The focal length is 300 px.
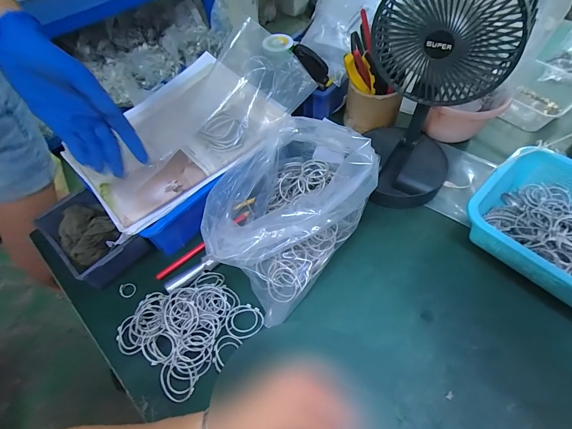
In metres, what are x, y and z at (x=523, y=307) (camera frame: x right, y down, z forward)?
(0.309, 0.121, 0.395)

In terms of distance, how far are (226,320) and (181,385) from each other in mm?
87

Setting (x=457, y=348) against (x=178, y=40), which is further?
(x=178, y=40)

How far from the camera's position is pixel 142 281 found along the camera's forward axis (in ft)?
1.434

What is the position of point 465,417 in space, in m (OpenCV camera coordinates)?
(0.194, 0.220, 0.328)

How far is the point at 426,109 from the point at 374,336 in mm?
355

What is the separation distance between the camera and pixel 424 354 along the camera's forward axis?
367mm

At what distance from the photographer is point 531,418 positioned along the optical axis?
32.5cm

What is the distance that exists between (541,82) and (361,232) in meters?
0.559

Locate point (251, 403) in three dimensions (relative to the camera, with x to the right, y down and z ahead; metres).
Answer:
(-0.029, 0.160, 0.256)

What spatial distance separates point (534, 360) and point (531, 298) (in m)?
0.079

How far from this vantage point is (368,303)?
0.405 m

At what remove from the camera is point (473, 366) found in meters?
0.357

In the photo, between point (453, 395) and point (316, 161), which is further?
point (316, 161)

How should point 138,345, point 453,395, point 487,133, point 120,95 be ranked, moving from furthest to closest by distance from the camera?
1. point 120,95
2. point 487,133
3. point 138,345
4. point 453,395

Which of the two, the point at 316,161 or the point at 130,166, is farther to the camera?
the point at 316,161

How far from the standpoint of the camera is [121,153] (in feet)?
1.156

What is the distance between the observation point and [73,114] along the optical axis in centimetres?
32.2

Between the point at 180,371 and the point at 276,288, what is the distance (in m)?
0.151

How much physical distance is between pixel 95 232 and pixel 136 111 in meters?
0.212

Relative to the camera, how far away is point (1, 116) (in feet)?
1.948

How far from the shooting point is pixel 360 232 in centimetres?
47.1

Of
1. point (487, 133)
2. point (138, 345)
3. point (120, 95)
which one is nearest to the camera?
point (138, 345)
